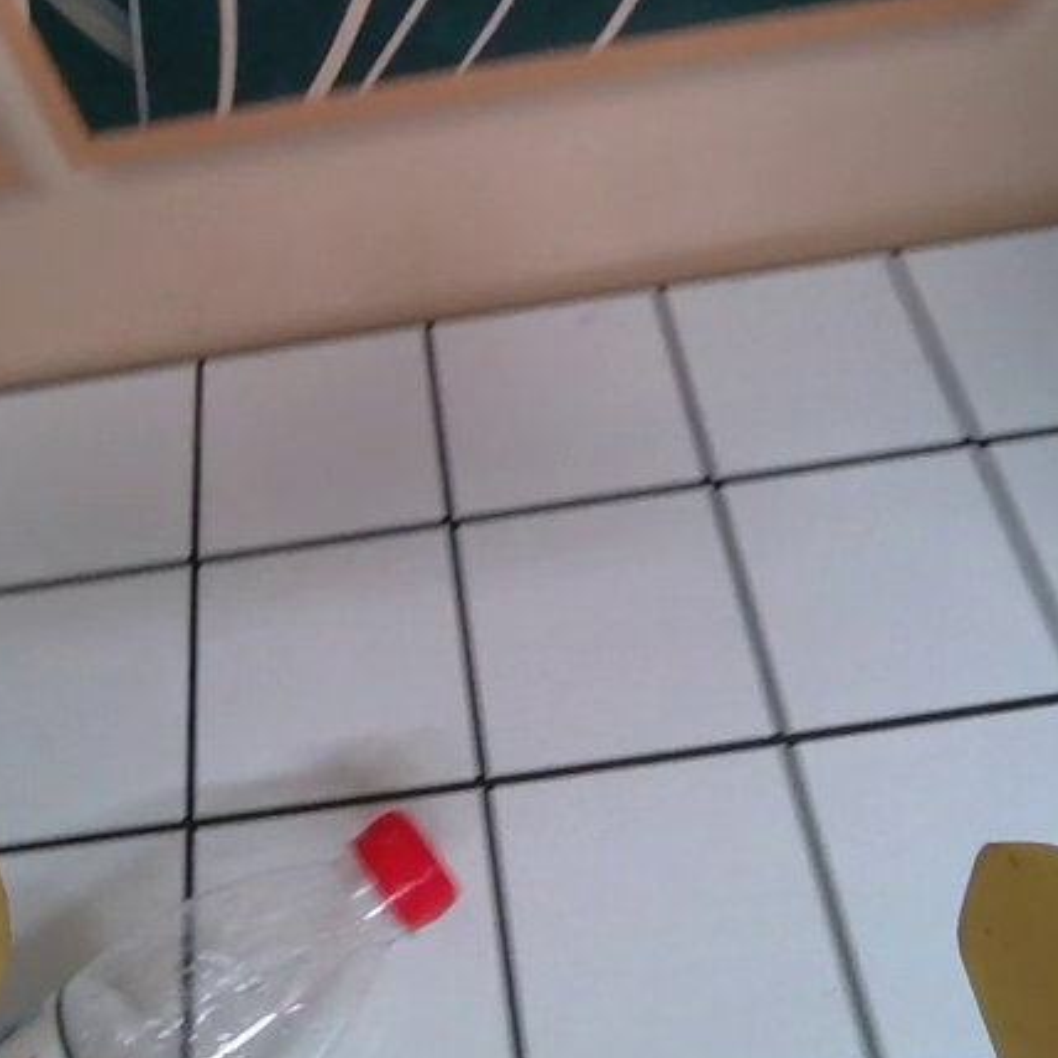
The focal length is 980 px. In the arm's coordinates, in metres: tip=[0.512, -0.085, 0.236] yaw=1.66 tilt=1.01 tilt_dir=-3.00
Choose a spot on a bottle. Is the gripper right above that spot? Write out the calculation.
Bottle: pixel (208, 1014)
Where the gripper would land: (539, 1047)
Offset right in the image ≈ -0.093 m
Offset up in the image ≈ 0.006 m
Image right, in the arm's axes = (cos(yaw), sin(yaw)) = (cos(1.66), sin(1.66)) = (-0.089, 0.996)
Image up, in the arm's axes = (-sin(yaw), cos(yaw)) = (-0.996, -0.089)
Move = offset right × image right + offset up × image up = -0.093 × (-0.089, 0.996) + 0.006 × (-0.996, -0.089) = (0.002, -0.093) m
Target = tip + move = (0.512, -0.085) + (0.002, -0.093) = (0.514, -0.178) m
Distance to move = √(0.002² + (-0.093)²) = 0.093 m
Lined up (within 0.02 m)? 0.093 ≥ 0.02, so no
